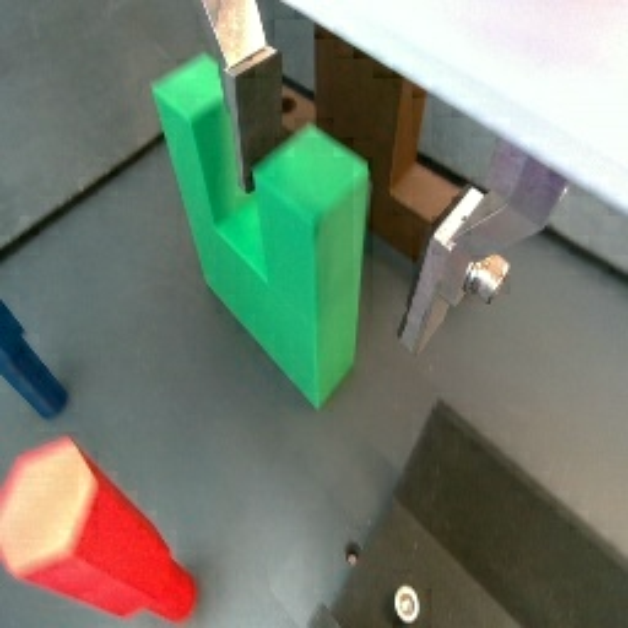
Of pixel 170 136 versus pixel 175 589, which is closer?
pixel 175 589

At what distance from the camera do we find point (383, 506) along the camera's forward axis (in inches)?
7.10

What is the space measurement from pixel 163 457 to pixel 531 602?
170mm

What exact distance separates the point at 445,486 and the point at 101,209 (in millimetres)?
272

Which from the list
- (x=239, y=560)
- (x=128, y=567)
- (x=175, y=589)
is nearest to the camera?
(x=128, y=567)

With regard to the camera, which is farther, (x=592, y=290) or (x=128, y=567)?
(x=592, y=290)

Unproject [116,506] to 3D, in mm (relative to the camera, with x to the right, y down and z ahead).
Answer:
(-49, 37, 99)

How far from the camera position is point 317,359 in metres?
0.176

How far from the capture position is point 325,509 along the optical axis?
18.1 cm

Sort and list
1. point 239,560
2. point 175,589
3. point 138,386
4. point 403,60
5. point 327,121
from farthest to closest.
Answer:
1. point 327,121
2. point 138,386
3. point 239,560
4. point 175,589
5. point 403,60

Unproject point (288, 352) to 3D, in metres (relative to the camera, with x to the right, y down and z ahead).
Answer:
(-0.009, 0.013, 0.195)

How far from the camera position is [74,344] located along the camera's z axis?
0.753 feet

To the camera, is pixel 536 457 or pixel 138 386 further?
pixel 138 386

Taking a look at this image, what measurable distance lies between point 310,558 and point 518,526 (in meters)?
0.086

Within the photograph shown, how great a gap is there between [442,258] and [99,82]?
0.297 m

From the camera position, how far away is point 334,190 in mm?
133

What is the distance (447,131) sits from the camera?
10.99 inches

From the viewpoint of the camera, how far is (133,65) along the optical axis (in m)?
0.306

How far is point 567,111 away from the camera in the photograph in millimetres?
60

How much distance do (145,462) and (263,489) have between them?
0.062 m

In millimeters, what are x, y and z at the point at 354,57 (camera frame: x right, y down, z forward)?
(26, -105, 207)

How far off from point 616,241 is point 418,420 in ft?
0.504

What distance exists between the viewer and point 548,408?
0.655ft
